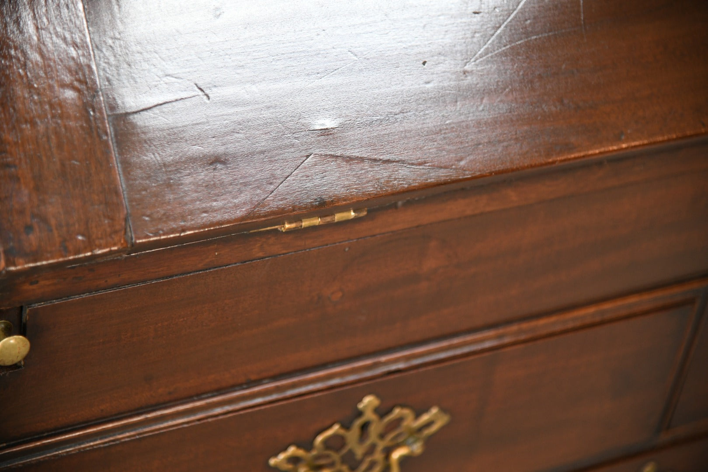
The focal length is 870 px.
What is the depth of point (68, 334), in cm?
47.0
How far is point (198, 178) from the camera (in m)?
0.457
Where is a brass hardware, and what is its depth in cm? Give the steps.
Pixel: (316, 220)
Edge pixels: (250, 232), (365, 212)
Span in the image = √((365 − 250)² + (232 − 212)²) = 117 px
True span ≈ 6.3 cm
Depth = focal length × true span / span in the image = 870 × 6.3 / 117 = 46.8 cm
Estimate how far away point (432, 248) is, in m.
0.516
